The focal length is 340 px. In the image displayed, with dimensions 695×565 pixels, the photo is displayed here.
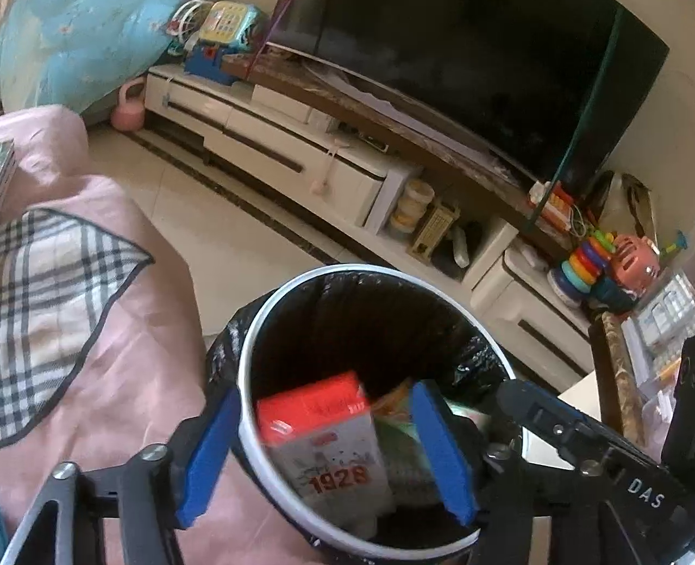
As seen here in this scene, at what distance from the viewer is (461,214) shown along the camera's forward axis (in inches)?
37.33

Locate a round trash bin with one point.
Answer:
(355,272)

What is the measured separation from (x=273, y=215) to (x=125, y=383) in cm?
90.9

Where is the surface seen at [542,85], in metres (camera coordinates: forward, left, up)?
(0.662, -0.519, 0.519)

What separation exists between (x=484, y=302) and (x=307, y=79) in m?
0.810

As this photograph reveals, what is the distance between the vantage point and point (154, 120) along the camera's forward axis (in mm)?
1067

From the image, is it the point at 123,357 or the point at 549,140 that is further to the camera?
the point at 549,140

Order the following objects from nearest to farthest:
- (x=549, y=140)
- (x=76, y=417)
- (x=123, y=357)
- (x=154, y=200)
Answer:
1. (x=76, y=417)
2. (x=123, y=357)
3. (x=549, y=140)
4. (x=154, y=200)

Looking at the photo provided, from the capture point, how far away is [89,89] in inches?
31.85

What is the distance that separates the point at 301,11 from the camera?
0.831 metres

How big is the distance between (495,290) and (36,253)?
94.2 cm

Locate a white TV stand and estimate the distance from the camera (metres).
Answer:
[311, 156], 0.864 metres

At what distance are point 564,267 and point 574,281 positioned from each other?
0.148 feet

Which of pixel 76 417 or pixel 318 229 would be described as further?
pixel 318 229

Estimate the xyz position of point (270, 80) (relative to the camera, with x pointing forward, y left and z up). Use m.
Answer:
(0.816, 0.207, 0.574)

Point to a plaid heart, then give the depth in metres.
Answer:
(39, 320), 0.123 metres

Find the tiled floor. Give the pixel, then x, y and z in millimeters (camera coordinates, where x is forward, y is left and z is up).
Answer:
[213, 233], at (867, 363, 138)

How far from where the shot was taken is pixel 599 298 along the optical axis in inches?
30.87

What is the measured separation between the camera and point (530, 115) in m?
0.728

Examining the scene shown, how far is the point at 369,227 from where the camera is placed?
0.910 m

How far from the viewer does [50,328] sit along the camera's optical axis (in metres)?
0.124
